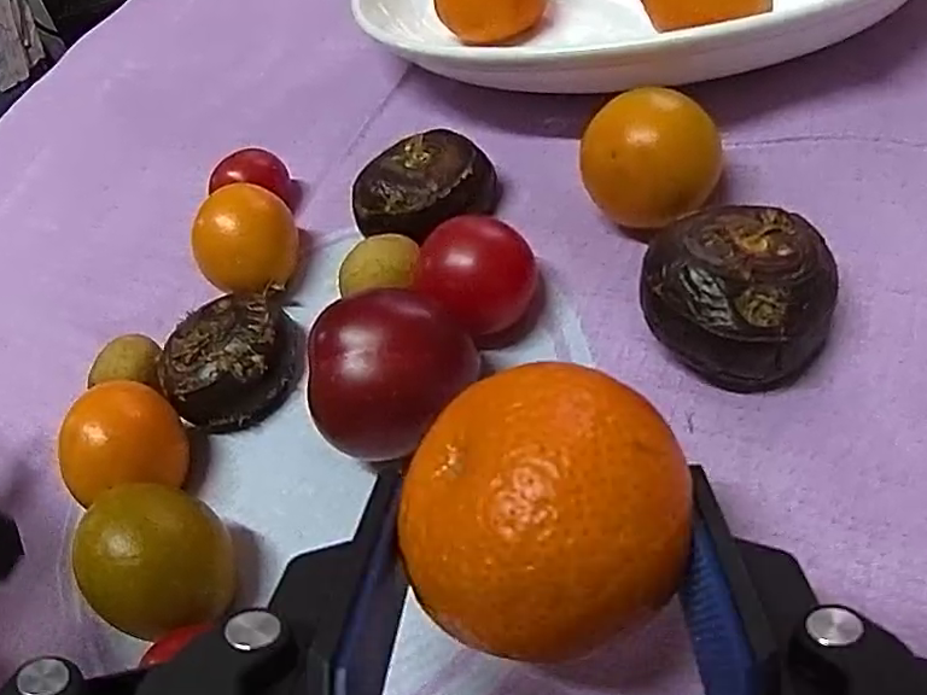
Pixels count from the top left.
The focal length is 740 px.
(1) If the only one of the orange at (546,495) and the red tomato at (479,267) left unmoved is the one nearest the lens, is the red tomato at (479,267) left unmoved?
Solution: No.
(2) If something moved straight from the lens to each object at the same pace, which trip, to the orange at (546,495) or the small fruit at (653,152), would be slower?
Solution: The small fruit.
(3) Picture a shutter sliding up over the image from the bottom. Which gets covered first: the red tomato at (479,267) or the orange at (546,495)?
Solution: The orange.
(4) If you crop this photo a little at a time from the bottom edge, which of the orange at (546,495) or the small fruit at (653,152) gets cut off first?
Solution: The orange.
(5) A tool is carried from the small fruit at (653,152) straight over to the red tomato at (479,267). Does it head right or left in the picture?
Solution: Left.
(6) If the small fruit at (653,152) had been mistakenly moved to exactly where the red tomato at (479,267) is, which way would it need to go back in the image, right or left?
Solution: Right.
